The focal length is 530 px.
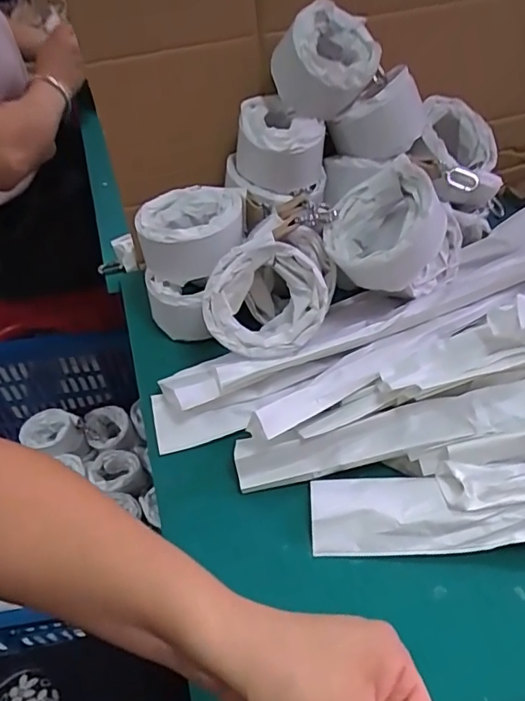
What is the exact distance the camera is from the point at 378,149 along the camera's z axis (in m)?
0.513

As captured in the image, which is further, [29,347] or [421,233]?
[29,347]

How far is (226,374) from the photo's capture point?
43.7 centimetres

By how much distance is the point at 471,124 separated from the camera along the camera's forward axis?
1.852 feet

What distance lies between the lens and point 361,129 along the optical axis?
0.499 metres

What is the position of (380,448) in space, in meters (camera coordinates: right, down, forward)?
(0.089, 0.073, 0.401)

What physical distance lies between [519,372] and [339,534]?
181 millimetres

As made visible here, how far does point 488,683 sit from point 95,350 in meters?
0.829

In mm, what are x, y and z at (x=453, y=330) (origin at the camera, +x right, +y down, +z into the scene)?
(161, -16, 451)

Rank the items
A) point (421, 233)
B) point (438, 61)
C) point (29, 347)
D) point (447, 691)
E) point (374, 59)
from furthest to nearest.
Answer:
point (29, 347) → point (438, 61) → point (374, 59) → point (421, 233) → point (447, 691)

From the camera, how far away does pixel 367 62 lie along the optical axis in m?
0.470

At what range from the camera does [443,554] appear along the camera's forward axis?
1.218 ft

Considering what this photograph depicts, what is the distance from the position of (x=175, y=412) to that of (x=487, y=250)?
1.178ft

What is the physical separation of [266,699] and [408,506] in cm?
19.9

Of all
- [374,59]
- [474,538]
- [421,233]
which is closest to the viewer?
[474,538]

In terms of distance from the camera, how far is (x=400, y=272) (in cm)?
44.6

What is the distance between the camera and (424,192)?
42.6 centimetres

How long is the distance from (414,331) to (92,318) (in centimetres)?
71.7

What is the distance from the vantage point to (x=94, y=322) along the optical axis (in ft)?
3.335

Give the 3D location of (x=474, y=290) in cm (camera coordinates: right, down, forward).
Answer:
(19.0, -5.3, 47.9)

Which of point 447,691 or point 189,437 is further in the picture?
point 189,437

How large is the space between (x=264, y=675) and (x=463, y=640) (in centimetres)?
18.8

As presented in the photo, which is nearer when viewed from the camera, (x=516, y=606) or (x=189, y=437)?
(x=516, y=606)
